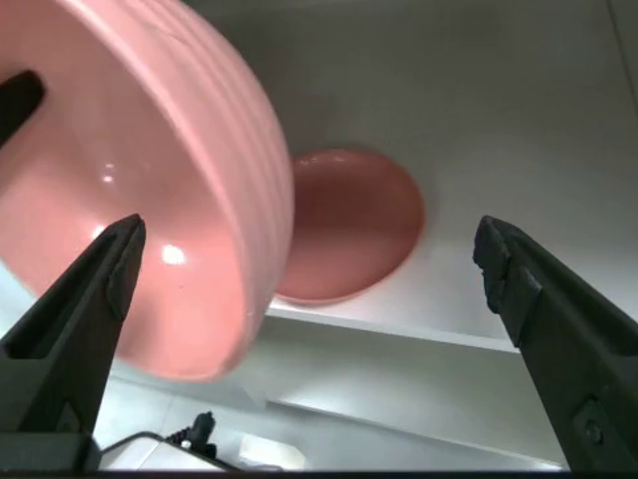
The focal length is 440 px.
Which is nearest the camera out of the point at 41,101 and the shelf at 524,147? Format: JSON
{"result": "point at 41,101"}
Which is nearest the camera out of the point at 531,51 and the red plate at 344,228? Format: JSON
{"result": "red plate at 344,228"}
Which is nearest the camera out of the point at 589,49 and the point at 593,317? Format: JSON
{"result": "point at 593,317"}
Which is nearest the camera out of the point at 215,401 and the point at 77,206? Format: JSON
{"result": "point at 77,206"}
